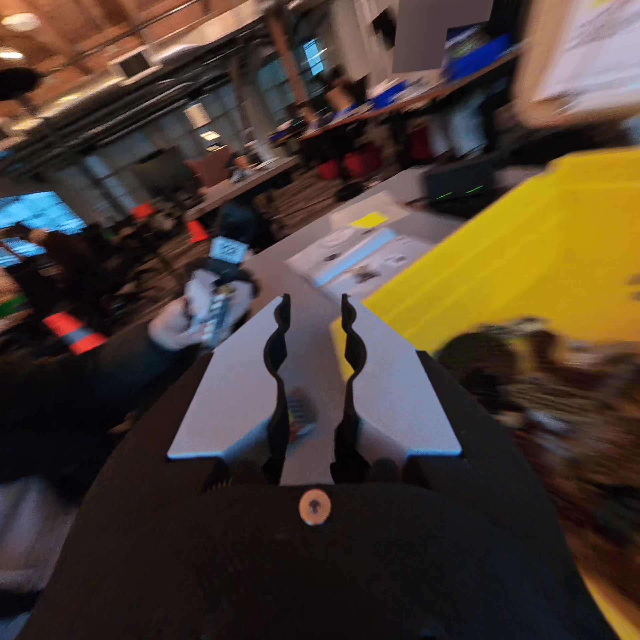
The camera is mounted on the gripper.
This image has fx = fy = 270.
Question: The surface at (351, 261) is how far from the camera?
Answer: 48.8 cm

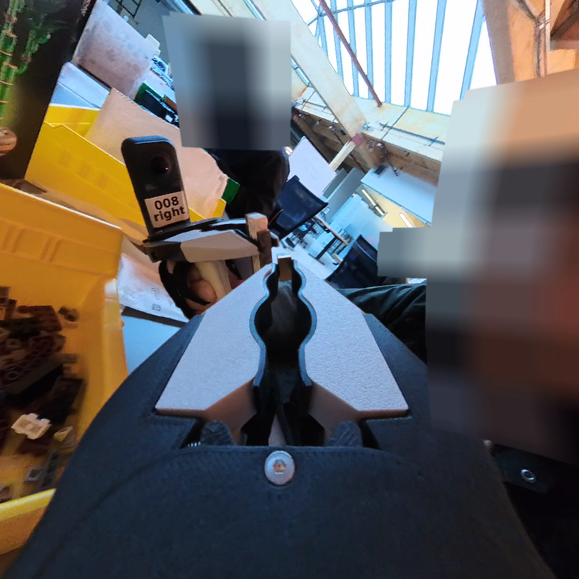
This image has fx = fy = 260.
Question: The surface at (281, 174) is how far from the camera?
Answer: 103.8 cm

